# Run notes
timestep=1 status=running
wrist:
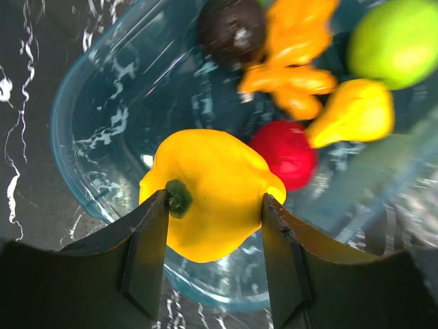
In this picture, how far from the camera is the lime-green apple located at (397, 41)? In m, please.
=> 0.228 m
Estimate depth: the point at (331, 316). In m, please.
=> 0.063 m
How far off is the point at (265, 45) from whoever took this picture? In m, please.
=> 0.245 m
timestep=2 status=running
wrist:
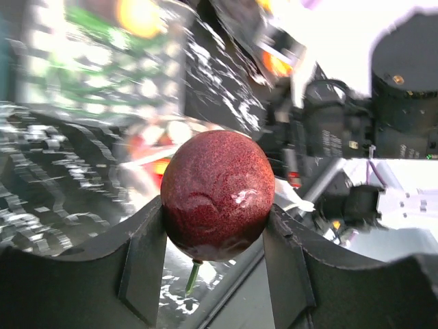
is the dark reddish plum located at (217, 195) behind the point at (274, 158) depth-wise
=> no
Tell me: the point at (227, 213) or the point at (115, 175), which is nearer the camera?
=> the point at (227, 213)
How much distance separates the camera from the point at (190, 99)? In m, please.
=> 0.502 m
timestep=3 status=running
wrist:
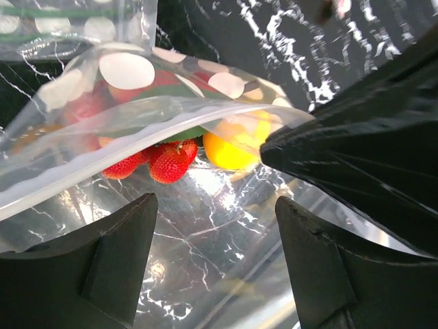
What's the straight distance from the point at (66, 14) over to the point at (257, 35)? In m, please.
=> 0.205 m
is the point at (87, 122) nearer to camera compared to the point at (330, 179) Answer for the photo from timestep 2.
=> yes
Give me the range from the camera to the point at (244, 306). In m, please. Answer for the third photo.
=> 0.386 m
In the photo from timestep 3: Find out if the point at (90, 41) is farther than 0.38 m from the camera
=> no
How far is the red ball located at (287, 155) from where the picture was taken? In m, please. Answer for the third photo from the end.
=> 0.232 m
